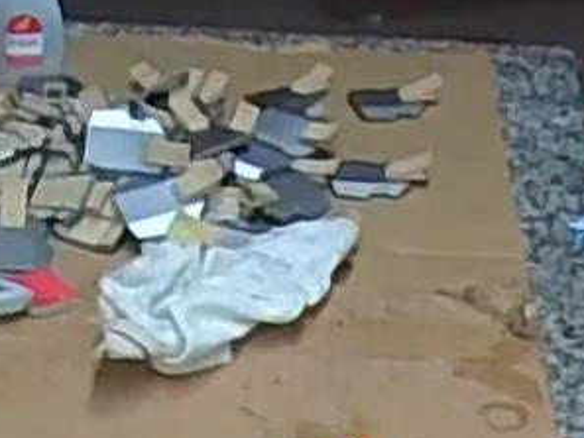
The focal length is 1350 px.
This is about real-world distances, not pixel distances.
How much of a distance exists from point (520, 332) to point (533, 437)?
0.057 meters

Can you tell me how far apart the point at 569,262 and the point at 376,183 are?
97mm

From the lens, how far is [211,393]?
0.503m

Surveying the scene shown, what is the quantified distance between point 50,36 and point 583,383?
1.190 feet

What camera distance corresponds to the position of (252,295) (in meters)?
0.524

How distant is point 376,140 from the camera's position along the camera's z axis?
2.248 feet

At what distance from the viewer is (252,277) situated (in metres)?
0.531

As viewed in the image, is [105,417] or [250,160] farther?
[250,160]

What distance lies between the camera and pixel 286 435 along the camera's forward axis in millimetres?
489

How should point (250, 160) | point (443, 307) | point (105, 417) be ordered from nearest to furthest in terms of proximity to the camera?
point (105, 417) → point (443, 307) → point (250, 160)

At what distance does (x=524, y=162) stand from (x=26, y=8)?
28.0 centimetres

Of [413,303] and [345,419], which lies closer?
[345,419]

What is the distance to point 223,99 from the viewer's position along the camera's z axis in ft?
2.338

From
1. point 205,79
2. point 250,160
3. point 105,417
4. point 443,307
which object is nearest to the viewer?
point 105,417

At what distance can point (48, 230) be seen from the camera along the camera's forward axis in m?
0.604

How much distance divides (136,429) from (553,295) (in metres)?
0.200

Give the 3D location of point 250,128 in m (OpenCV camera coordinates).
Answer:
(-0.021, -0.045, 0.669)

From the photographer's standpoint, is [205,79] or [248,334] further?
[205,79]

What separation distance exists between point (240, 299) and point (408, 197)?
14.9cm

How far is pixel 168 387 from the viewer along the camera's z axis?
505 millimetres

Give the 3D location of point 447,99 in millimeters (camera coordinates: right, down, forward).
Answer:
(84, -65, 735)

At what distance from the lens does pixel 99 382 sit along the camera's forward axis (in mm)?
506

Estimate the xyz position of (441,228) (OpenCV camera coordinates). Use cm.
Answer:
(6.8, 0.4, 62.6)
